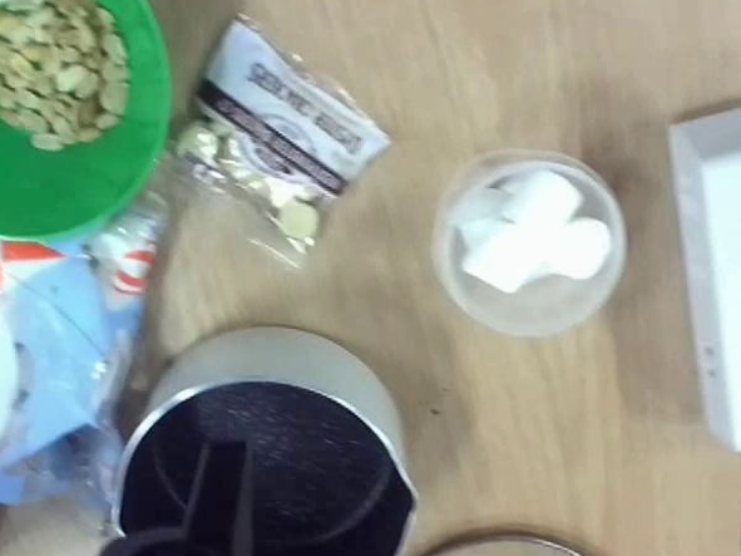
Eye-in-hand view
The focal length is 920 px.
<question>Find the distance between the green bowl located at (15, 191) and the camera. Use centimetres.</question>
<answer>49.3 centimetres</answer>
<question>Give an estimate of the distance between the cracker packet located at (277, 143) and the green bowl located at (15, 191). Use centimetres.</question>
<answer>14.3 centimetres</answer>
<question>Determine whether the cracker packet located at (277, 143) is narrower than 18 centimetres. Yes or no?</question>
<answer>yes</answer>
